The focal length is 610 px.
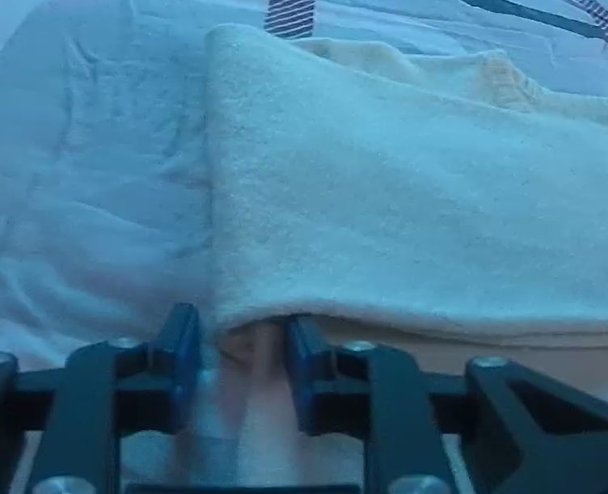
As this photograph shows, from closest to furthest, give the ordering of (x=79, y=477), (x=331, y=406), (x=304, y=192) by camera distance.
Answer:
(x=79, y=477) < (x=331, y=406) < (x=304, y=192)

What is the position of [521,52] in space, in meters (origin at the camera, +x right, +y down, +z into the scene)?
(0.130, -0.110, 0.324)

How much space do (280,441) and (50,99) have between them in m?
0.165

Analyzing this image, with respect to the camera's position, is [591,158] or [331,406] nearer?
[331,406]

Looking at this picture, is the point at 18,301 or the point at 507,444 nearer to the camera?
the point at 507,444

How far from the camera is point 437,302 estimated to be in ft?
0.542

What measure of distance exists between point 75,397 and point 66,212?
0.377ft

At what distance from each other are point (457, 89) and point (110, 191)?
0.544 ft

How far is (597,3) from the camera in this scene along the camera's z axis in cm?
40.9

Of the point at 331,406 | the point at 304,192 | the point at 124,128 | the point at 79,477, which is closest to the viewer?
the point at 79,477

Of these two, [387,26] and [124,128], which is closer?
[124,128]

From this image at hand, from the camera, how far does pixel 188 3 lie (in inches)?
11.64

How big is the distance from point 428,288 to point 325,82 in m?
0.108

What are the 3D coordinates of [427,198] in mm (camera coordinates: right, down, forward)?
(42, -16, 202)

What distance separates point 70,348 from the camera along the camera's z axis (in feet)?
0.498

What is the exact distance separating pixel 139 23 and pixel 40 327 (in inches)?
7.00

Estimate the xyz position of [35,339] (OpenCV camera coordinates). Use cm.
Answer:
(-7.2, 2.7, 15.0)

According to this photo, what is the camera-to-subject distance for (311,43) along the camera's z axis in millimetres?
269

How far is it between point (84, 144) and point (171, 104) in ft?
0.139

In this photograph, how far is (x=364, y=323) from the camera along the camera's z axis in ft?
0.526

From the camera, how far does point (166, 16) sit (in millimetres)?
282

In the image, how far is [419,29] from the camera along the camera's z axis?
0.321 meters

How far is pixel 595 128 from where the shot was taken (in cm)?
27.3
